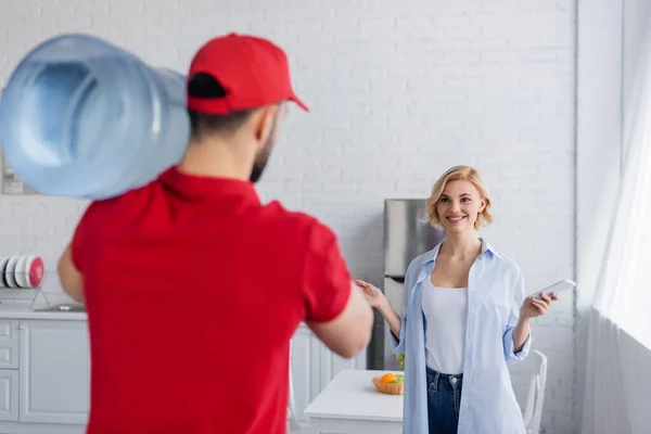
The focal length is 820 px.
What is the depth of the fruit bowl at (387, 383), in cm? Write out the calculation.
Endpoints: (372, 382), (403, 382)
True size ≈ 12.4 cm
Size in the image = 403 - 372 = 31 px
Distance from the camera = focal length * true size / size in the image = 820 * 12.4 / 31 = 328.0 cm
